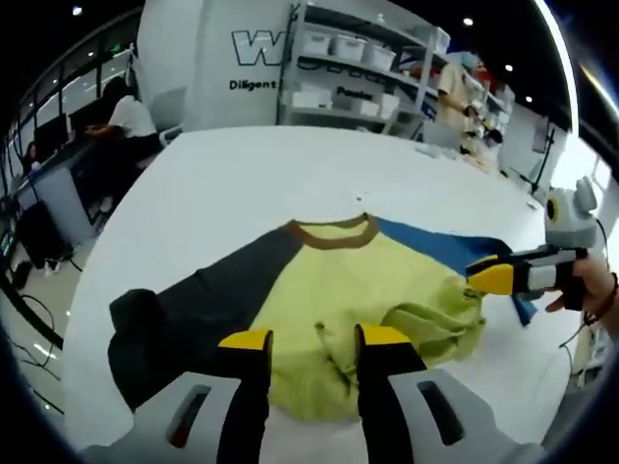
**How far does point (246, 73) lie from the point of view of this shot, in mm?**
Point (246, 73) sits about 1723 mm away.

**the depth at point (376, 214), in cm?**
That's 35.0 cm.

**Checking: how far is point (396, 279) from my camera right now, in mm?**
That's 236 mm.

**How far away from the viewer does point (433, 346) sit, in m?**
0.153 m.

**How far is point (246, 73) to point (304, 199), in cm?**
About 227.0 cm apart.

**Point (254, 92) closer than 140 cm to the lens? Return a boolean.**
false

